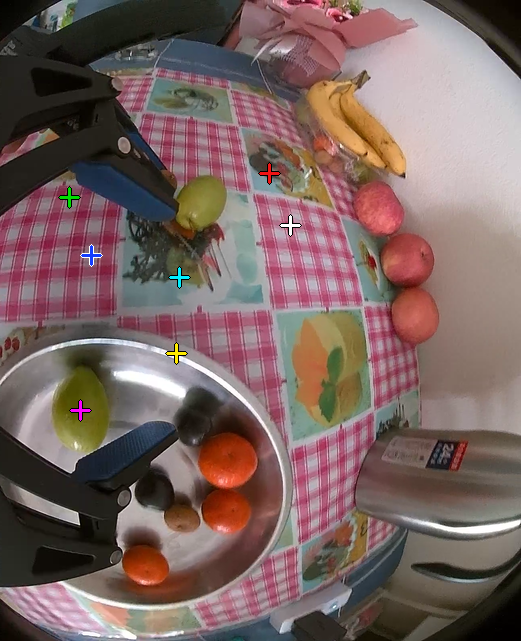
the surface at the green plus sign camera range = 15.2 cm
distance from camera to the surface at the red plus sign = 24.6 cm
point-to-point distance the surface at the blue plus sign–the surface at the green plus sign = 6.7 cm
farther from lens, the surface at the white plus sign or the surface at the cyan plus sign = the surface at the white plus sign
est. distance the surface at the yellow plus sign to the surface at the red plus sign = 22.8 cm
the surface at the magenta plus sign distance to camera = 10.8 cm
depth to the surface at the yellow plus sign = 13.9 cm
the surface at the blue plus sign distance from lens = 15.6 cm
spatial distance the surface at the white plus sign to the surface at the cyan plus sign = 13.0 cm
